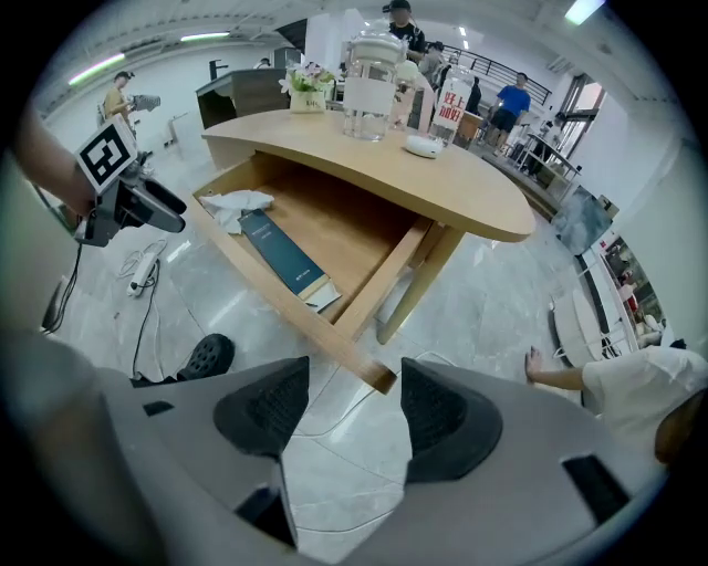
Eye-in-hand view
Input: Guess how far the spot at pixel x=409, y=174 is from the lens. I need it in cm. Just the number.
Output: 16.2
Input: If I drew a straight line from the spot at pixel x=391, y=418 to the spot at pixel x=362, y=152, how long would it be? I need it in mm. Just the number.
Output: 598
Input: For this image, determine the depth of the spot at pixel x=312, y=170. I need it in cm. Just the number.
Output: 34.6
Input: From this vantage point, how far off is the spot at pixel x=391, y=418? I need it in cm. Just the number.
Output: 38.2
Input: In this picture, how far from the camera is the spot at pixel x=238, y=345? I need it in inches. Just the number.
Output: 17.2
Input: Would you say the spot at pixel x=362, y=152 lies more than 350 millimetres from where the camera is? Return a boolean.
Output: false
